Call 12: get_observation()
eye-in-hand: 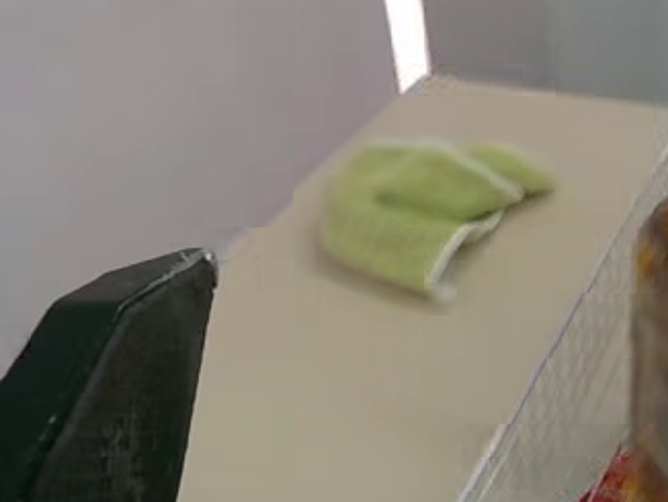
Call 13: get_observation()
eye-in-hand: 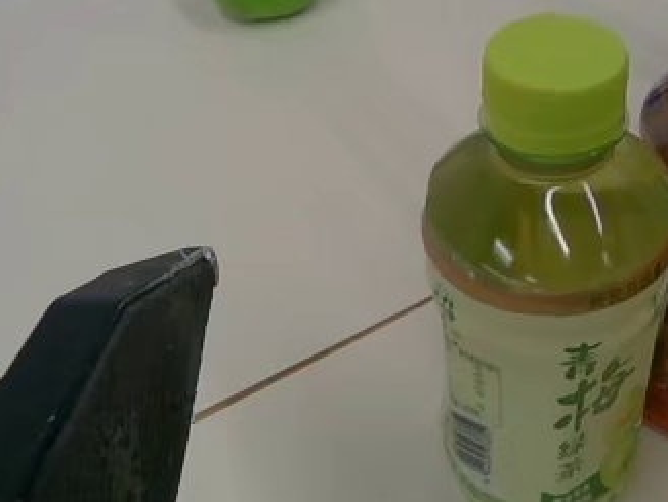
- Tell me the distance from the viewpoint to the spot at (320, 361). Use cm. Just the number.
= 30.4
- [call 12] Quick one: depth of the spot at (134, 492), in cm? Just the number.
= 7.7
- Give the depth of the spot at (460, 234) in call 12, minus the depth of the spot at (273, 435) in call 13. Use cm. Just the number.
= 30.9
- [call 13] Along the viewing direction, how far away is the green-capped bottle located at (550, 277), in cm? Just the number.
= 16.7
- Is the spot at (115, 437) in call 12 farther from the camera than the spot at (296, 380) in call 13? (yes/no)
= No.
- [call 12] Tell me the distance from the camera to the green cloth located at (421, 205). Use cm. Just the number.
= 63.1
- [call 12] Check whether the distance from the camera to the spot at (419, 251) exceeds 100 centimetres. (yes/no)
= No.
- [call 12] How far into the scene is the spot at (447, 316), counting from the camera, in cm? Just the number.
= 61.0
